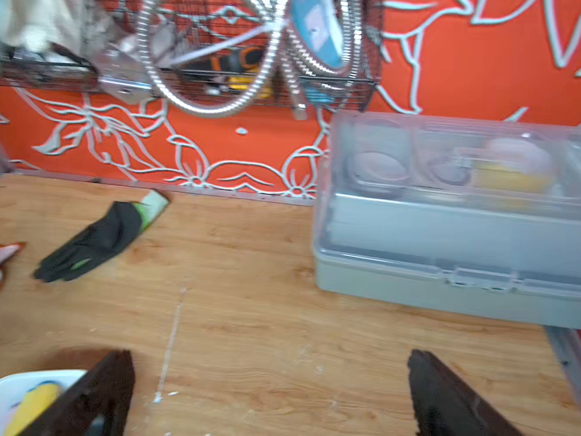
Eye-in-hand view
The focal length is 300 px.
Q: How far back from the lens is point column 180, row 411?
A: approximately 388 mm
Q: Could you estimate how far point column 418, row 244 is from the camera?
A: approximately 400 mm
Q: the depth at point column 126, row 258?
A: approximately 538 mm
Q: Which is closer to where the photo was taken from, point column 299, row 179 or point column 351, row 234?
A: point column 351, row 234
